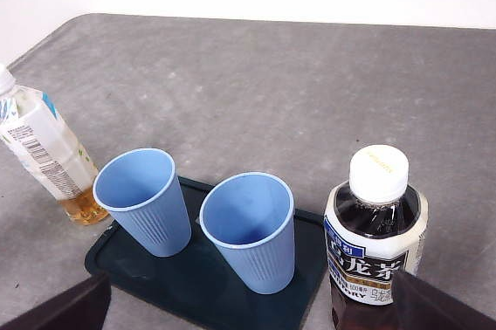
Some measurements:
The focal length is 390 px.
the white cap located at (378, 181) L/R of the jaws:
Right.
the dark tea bottle located at (376, 216) left/right of gripper:
Right.
end effector to the dark tea bottle located at (376, 216) axial:
99 mm.
fingertip approach distance the white cap located at (378, 181):
94 mm.
